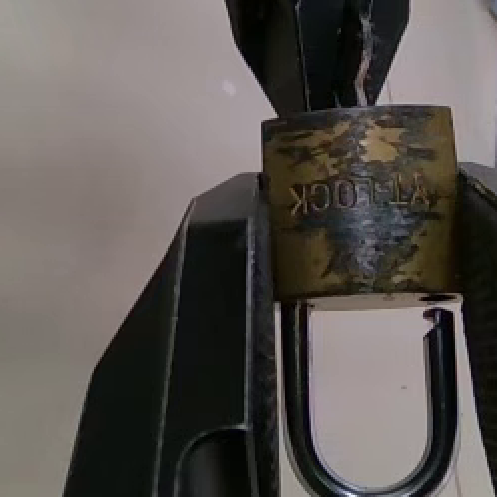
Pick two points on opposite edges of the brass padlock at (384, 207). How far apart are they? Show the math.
Actual size ~ 2.2 cm
Opposite edges: (269, 207), (453, 207)
Size in pixels = 453 - 269 = 184 px
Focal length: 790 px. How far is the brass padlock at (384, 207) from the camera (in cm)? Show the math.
Distance = focal length * actual size / size in pixels = 790 * 2.2 / 184 = 9.4 cm
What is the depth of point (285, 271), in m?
0.093
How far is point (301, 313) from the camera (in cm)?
9.5
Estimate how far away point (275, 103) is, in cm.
10.9
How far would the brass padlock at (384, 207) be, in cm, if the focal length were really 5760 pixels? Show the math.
Distance = focal length * actual size / size in pixels = 5760 * 2.2 / 184 = 68.9 cm
